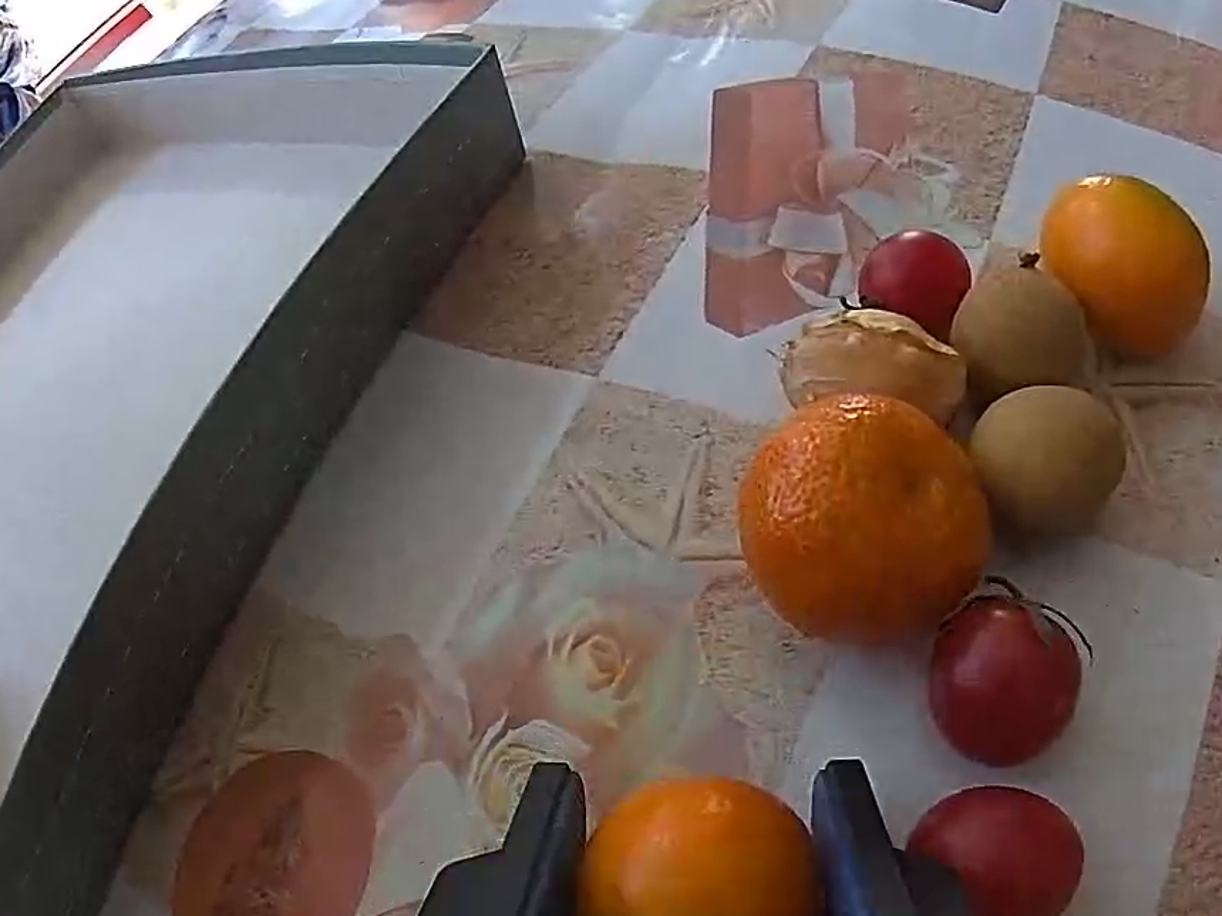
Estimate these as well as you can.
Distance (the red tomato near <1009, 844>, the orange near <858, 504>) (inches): 2
